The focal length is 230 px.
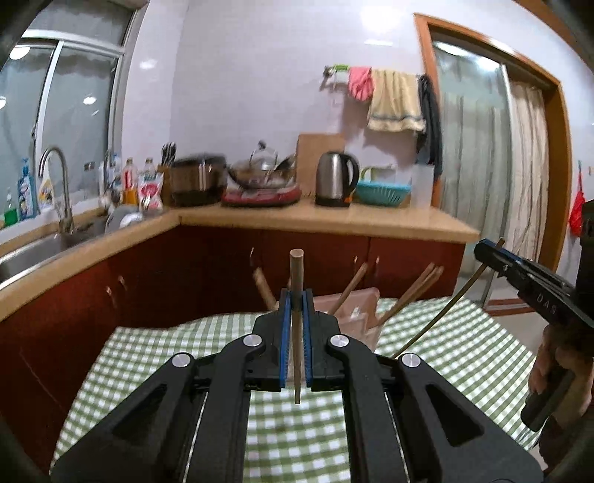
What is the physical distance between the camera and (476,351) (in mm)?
354

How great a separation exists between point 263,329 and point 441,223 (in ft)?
2.705

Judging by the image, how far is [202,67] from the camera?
1.137 meters

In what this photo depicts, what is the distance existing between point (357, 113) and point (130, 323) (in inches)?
54.80

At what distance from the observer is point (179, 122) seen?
128.7cm

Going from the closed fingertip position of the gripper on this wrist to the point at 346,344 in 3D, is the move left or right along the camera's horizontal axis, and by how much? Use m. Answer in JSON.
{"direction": "right", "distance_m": 0.018}

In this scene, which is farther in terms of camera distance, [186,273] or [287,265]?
[186,273]

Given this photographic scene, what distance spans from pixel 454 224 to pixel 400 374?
0.841 meters

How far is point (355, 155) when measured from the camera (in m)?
1.155

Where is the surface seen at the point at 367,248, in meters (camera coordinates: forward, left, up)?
(0.723, -0.229, -0.025)

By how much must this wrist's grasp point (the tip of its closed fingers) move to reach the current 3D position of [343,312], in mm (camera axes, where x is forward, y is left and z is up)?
(250, -81, -91)

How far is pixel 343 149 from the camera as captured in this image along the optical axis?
1.131 meters

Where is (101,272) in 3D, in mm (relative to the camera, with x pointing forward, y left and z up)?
(468, 553, -92)

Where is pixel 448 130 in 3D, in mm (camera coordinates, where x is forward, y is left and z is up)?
(1195, -1044, 753)

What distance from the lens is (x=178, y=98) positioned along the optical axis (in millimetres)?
1236

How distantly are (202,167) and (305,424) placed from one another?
979 millimetres

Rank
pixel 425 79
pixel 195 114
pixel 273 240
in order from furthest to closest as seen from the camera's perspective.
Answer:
pixel 195 114
pixel 425 79
pixel 273 240

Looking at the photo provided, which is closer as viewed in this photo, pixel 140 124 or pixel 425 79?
pixel 425 79

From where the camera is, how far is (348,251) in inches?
29.00

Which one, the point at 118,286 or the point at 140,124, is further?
the point at 140,124

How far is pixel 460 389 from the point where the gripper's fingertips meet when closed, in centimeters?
41.5

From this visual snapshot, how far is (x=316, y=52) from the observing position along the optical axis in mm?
1003

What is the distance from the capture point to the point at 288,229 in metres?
0.745

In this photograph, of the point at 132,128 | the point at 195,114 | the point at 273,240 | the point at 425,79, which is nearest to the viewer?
the point at 273,240

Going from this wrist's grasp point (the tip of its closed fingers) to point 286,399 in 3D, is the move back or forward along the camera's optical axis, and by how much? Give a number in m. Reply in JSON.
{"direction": "forward", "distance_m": 0.182}

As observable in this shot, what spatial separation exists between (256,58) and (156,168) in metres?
0.890

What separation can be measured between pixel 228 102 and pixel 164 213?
2.715ft
